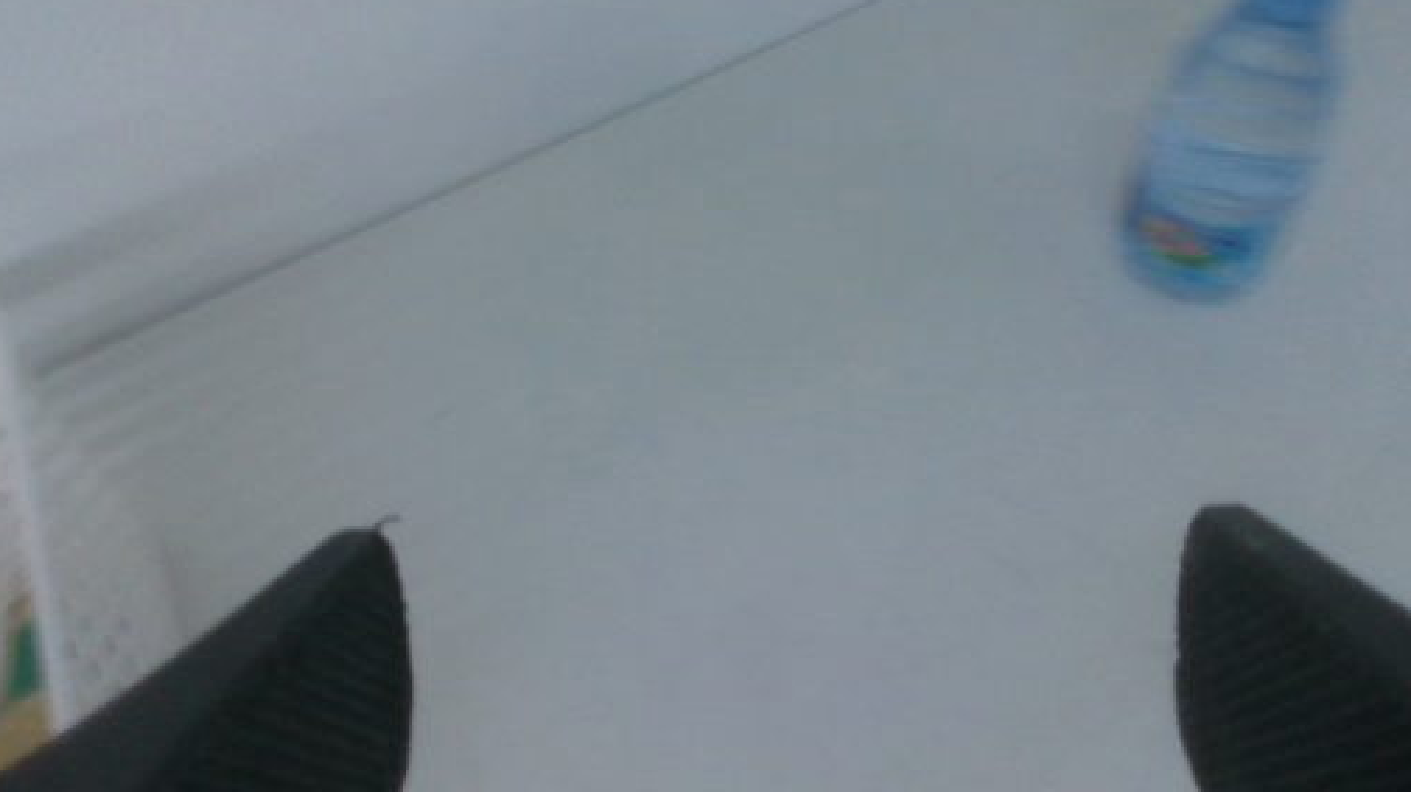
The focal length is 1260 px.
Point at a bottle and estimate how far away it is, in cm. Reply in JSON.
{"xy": [1236, 138], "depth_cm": 44.6}
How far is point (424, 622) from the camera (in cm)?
48.8
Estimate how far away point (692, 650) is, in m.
0.472
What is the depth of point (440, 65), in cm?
56.2
